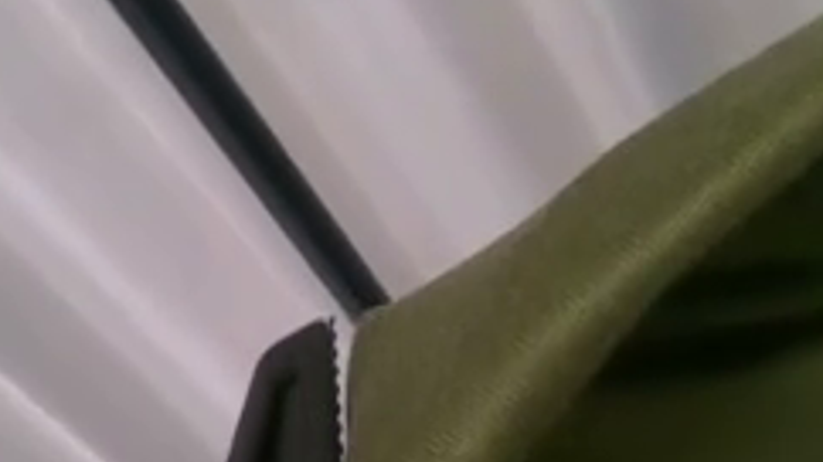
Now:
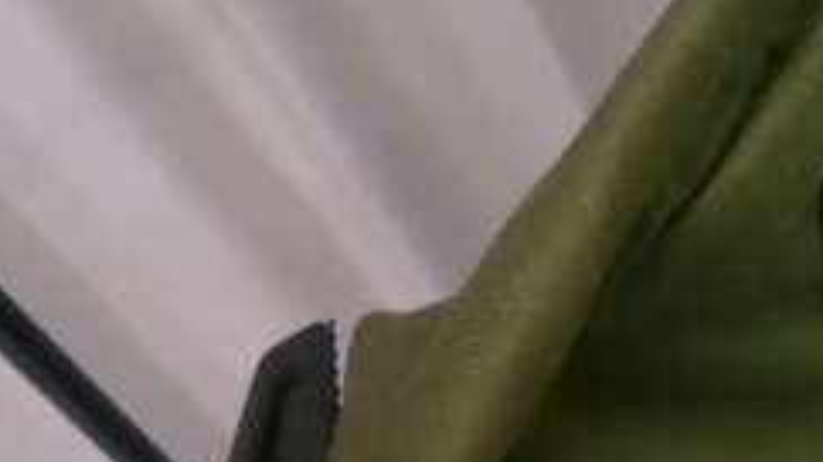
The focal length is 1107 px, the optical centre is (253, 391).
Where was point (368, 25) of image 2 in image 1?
out of view
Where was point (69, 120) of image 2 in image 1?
out of view
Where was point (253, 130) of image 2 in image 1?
out of view
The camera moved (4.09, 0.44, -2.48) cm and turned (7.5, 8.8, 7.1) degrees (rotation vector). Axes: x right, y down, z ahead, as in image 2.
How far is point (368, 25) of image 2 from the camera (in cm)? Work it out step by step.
Same point in image 1: out of view, so can't triangulate
Depth by eye ~ 107.1 cm
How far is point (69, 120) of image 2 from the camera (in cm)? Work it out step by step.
Same point in image 1: out of view, so can't triangulate
Depth by eye ~ 107.7 cm
